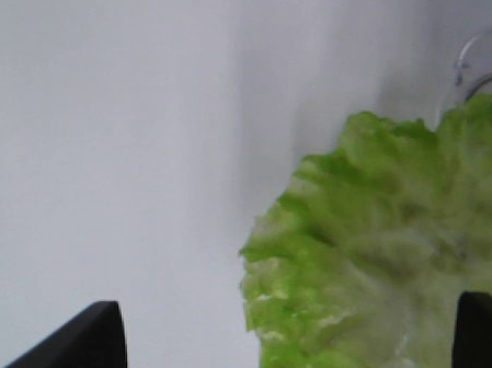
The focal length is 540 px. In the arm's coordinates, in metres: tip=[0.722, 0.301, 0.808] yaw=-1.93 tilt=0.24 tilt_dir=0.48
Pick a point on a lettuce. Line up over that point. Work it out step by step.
Lettuce: at (413, 216)
Where the gripper would land: (292, 318)
Offset right in the picture ≈ 0.027 m
Offset up in the picture ≈ 0.024 m
Picture right, in the arm's axes = (cos(yaw), sin(yaw)) = (cos(-1.93), sin(-1.93)) = (-0.352, -0.936)
Picture up, in the arm's axes = (-sin(yaw), cos(yaw)) = (0.936, -0.352)
Move = offset right × picture right + offset up × picture up = 0.027 × (-0.352, -0.936) + 0.024 × (0.936, -0.352) = (0.013, -0.034) m
Goal = tip + move = (0.722, 0.301) + (0.013, -0.034) = (0.735, 0.267) m
Length of the move = √(0.013² + (-0.034)²) = 0.036 m
Lined up before the move (within 0.02 m)? 0.036 ≥ 0.02, so no
